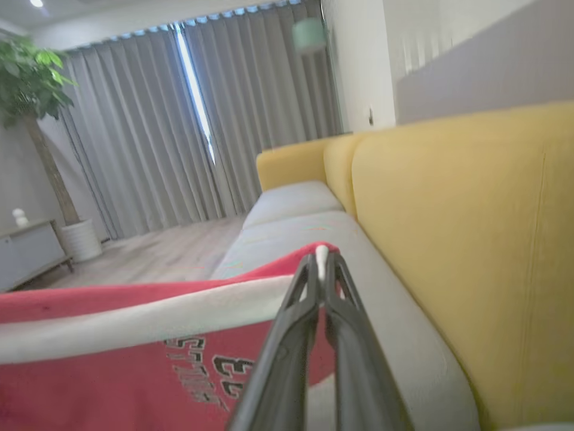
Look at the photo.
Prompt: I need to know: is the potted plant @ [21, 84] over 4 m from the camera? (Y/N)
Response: N.

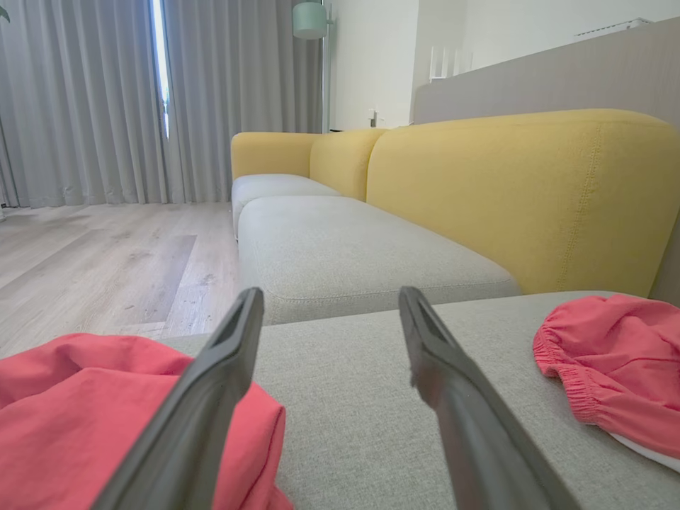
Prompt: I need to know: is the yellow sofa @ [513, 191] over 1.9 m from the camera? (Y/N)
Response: N.

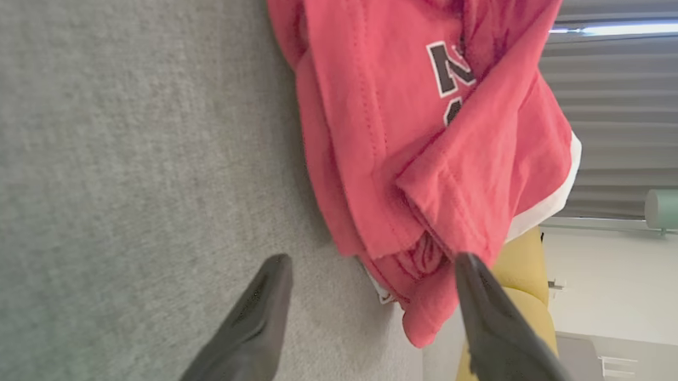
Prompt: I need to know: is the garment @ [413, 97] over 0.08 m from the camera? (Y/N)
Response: Y.

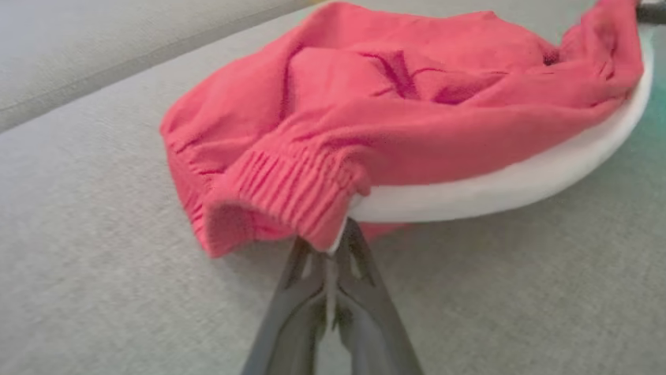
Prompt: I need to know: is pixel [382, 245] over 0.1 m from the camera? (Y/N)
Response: Y.

